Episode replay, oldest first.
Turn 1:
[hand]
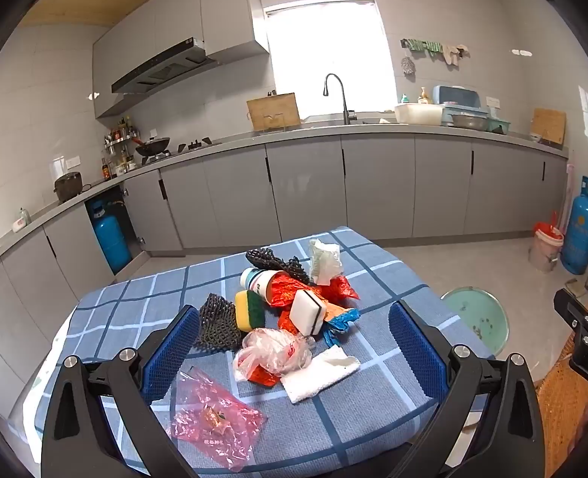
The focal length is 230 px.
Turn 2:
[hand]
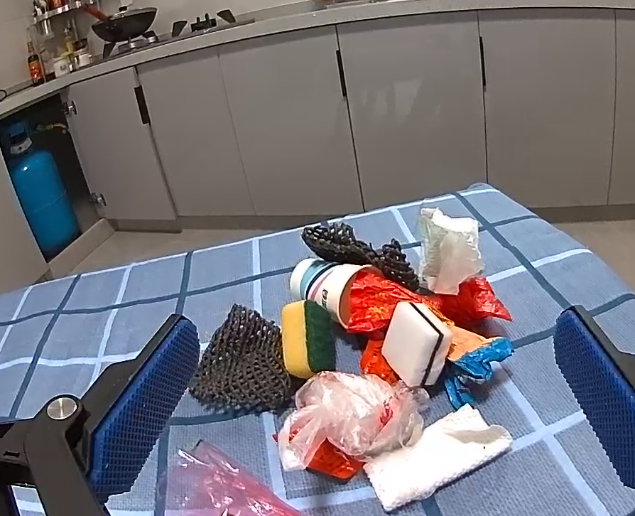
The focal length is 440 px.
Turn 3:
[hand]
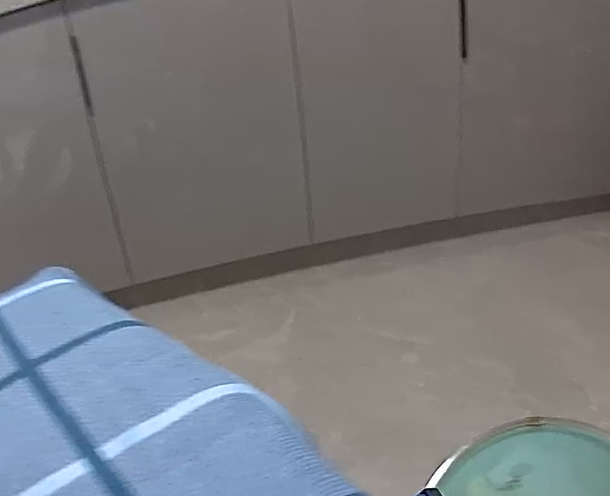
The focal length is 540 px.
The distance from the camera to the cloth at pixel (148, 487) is 23.3 cm.
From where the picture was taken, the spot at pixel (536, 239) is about 145.0 cm away.
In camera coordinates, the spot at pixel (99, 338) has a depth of 34.4 cm.
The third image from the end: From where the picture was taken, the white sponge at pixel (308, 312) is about 33.2 cm away.
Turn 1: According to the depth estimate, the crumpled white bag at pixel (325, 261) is 37.2 cm from the camera.
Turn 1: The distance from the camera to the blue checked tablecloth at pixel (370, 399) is 24.1 cm.
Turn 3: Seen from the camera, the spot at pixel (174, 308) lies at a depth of 122.8 cm.
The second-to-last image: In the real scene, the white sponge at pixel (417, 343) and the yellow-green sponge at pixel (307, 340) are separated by 9.6 cm, point to point.
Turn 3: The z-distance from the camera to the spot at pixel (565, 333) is 110.2 cm.
